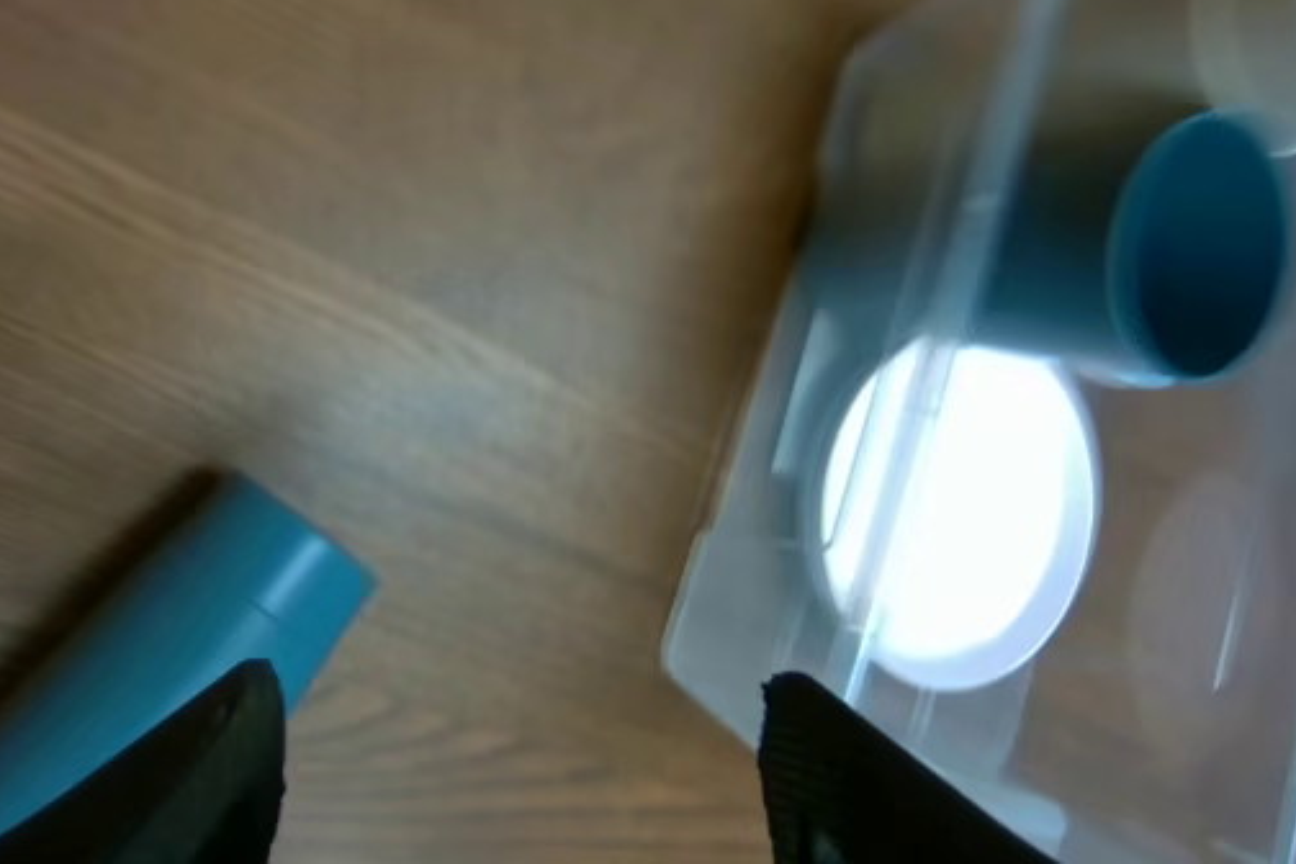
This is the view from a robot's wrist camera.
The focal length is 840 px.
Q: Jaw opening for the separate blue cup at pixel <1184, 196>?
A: Approximately 99 mm
